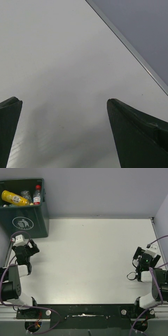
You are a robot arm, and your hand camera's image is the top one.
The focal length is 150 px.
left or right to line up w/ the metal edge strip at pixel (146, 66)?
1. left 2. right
2
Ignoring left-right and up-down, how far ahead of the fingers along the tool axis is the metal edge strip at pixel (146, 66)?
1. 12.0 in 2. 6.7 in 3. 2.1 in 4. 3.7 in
4
